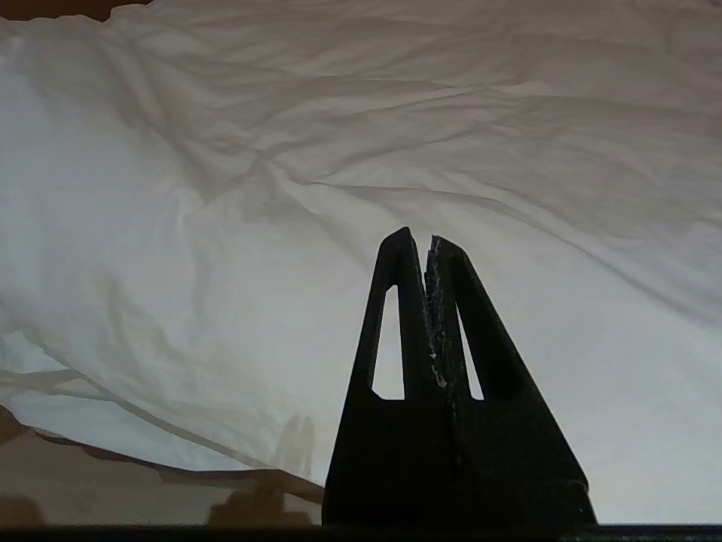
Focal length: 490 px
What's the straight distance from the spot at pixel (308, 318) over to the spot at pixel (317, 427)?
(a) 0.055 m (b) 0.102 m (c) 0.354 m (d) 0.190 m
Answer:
b
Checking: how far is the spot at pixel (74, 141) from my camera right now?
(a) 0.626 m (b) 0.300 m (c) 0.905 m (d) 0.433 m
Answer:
d
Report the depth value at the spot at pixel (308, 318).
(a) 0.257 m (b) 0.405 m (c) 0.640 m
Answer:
b
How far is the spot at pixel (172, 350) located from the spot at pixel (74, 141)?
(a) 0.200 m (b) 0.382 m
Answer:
a
